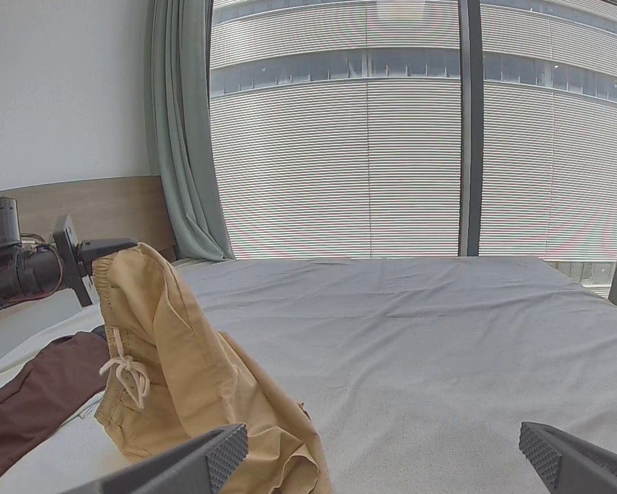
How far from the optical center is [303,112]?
150.8 cm

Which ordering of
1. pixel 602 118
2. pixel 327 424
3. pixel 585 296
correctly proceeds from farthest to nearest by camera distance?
pixel 602 118 > pixel 585 296 > pixel 327 424

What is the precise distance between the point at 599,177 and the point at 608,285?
2.136ft

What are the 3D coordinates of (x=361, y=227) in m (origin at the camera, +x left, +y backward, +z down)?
(-0.275, -1.558, -0.106)

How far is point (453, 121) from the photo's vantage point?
1.367 meters

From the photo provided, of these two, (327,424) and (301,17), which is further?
(301,17)

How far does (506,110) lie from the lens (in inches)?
46.61

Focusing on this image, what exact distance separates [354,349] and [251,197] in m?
1.188

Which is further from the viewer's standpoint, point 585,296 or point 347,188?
point 347,188

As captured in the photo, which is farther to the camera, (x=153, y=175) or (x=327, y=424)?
(x=153, y=175)

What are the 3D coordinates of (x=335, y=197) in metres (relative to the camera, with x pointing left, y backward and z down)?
(-0.136, -1.554, -0.259)

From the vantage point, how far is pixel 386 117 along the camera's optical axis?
4.708ft

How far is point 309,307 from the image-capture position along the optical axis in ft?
2.964

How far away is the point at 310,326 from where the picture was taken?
2.533 feet

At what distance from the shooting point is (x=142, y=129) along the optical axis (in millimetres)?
1520

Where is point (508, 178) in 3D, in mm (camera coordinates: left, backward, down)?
(-972, -1237, -369)

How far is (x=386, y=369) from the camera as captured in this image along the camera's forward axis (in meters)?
0.541

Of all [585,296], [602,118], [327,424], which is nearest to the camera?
[327,424]

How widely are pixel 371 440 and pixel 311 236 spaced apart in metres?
1.290

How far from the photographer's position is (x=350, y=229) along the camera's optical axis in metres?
1.571

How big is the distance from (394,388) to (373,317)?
311 millimetres

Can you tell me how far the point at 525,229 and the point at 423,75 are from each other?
97.3 centimetres

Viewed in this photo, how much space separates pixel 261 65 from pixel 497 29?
124.5 centimetres
